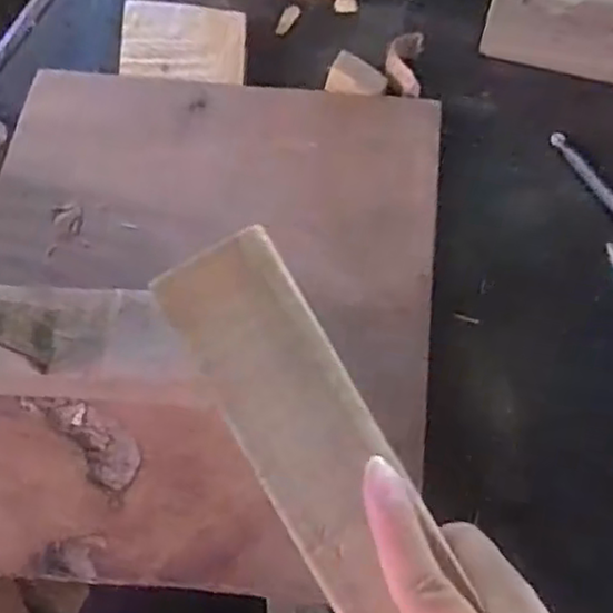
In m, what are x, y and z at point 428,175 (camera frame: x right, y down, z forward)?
(0.061, -0.065, 0.398)

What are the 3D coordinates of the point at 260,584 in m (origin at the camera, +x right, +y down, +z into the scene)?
(-0.019, 0.116, 0.313)

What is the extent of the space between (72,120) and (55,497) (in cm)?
19.5

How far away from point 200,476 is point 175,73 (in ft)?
0.744

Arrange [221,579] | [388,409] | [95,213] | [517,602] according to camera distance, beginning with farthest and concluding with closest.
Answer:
[95,213] > [388,409] > [221,579] > [517,602]

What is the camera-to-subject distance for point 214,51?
1.431 ft

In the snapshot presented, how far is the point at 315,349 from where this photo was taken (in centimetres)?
27.5

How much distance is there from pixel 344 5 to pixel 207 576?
0.337 m

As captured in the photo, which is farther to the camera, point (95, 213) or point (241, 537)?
point (95, 213)

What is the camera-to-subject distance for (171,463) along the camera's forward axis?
0.334 metres

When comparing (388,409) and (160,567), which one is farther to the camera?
(388,409)

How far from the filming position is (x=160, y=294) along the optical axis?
27.7 centimetres

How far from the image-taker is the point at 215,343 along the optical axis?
274 millimetres

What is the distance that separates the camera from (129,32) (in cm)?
44.4

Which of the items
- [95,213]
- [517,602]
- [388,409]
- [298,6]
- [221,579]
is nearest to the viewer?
[517,602]

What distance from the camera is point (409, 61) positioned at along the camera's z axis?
445 mm

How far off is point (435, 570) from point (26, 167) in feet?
0.924

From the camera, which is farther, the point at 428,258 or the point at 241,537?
the point at 428,258

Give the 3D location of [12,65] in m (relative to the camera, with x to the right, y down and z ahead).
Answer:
(-0.168, -0.137, 0.452)

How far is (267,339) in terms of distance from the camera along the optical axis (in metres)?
0.276

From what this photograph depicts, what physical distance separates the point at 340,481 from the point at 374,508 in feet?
0.057

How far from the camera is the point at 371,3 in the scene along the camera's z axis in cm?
47.5

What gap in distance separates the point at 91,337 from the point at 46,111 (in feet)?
0.478
